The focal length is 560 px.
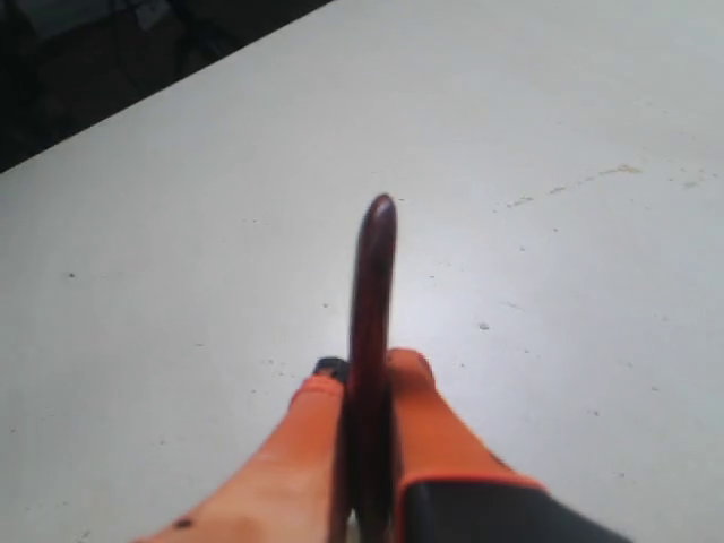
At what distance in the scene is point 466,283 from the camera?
28.4 centimetres

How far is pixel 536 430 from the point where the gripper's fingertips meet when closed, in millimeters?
131

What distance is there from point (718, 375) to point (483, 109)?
0.721 ft

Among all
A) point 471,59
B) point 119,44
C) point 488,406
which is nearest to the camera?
point 488,406

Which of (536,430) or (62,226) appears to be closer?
(536,430)

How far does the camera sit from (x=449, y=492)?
0.068 m

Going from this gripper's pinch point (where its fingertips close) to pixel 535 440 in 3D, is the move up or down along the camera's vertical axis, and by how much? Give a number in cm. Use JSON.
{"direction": "down", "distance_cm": 4.3}

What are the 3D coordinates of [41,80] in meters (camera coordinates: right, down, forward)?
(-0.770, -0.402, 1.358)

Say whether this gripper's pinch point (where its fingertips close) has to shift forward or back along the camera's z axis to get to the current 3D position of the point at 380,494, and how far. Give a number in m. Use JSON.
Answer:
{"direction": "back", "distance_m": 0.026}

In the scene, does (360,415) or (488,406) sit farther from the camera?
(488,406)

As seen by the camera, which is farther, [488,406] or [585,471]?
[488,406]

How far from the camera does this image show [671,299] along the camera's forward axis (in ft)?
0.801

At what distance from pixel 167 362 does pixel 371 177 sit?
168 millimetres

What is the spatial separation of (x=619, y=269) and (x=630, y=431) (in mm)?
78

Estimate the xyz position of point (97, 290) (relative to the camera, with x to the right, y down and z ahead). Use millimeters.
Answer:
(-176, 28, 376)

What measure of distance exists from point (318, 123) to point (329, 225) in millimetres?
116

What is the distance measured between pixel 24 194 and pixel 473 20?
1.370ft

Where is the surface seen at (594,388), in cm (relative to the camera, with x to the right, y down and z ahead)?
(9.5, 5.7, 22.8)

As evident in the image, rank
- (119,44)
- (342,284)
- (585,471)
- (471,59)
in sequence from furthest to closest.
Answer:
1. (119,44)
2. (471,59)
3. (342,284)
4. (585,471)

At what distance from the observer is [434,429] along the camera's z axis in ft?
0.277

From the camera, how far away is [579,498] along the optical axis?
0.669 feet

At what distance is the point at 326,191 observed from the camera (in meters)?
0.369

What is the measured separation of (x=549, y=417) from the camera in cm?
22.7

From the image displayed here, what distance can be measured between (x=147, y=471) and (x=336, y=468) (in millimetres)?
229

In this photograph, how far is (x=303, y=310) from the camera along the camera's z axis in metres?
0.306

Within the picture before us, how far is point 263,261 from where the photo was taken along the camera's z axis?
343 mm

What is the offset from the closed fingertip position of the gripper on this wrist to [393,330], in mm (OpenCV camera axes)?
(15, 8, 158)
